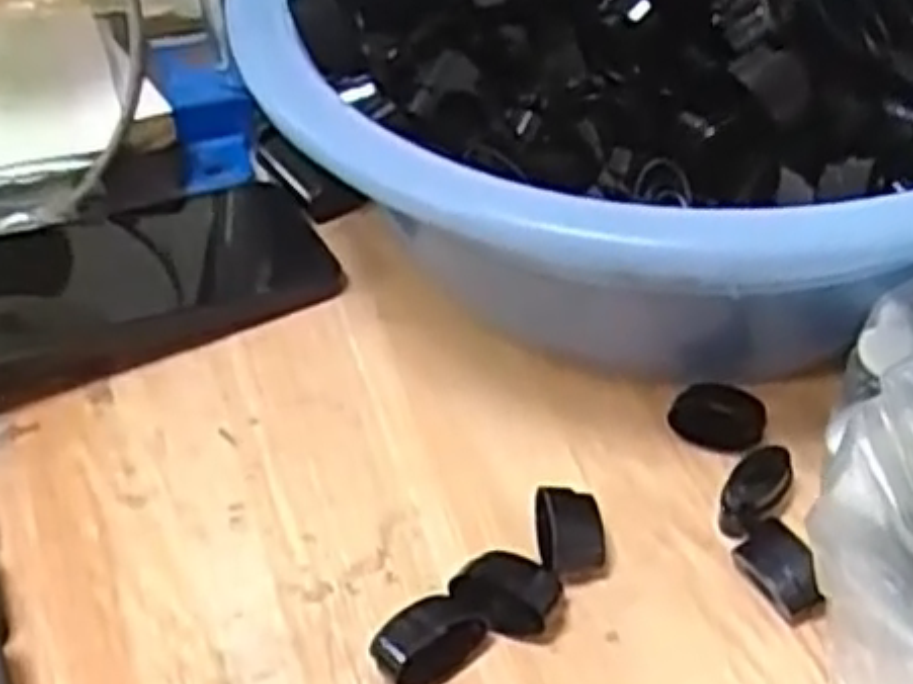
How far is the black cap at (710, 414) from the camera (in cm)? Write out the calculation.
Edges: (667, 417), (767, 418)
True span ≈ 3.7 cm
Span in the image = √((767 − 667)² + (418 − 417)²) = 100 px
Focal length ≈ 1240 px
Depth = focal length × true span ÷ span in the image = 1240 × 3.7 ÷ 100 = 45.9 cm
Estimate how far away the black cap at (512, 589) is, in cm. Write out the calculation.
Edges: (465, 565), (544, 631)
True span ≈ 3.3 cm
Span in the image = √((544 − 465)² + (631 − 565)²) = 103 px
Depth = focal length × true span ÷ span in the image = 1240 × 3.3 ÷ 103 = 39.7 cm
